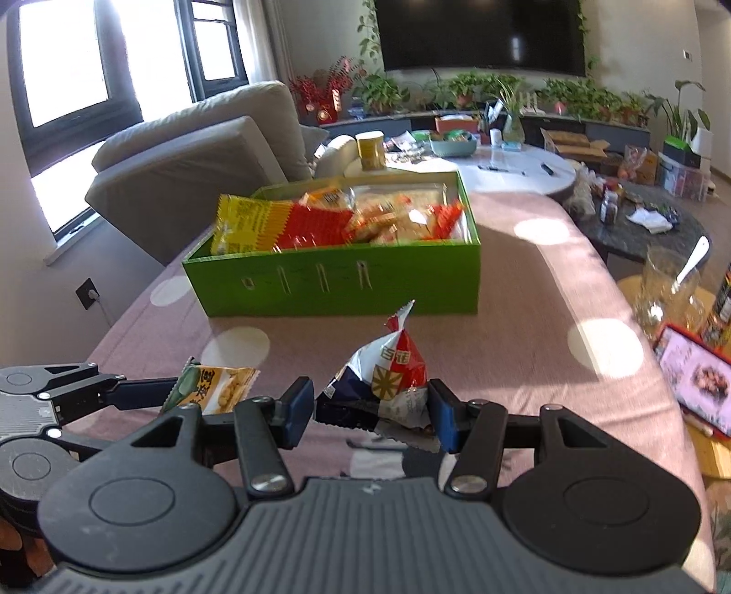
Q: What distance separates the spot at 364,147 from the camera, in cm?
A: 99.3
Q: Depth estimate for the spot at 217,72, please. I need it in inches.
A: 67.8
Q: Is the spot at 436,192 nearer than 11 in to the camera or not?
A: no
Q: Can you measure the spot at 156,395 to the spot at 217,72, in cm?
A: 240.0
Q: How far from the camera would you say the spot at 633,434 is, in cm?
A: 16.0
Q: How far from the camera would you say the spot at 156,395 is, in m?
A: 0.180
